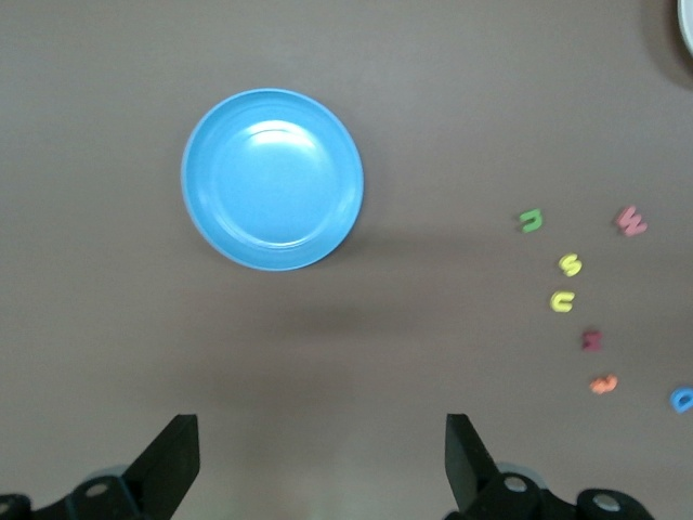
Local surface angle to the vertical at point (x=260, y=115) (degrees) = 76
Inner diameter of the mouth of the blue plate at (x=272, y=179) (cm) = 19
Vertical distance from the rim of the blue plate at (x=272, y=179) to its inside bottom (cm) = 2
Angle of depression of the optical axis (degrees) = 76
